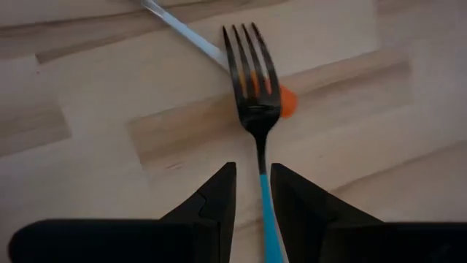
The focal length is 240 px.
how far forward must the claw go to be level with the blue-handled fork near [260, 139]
about 1.7 inches
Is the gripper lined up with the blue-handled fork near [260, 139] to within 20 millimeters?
yes
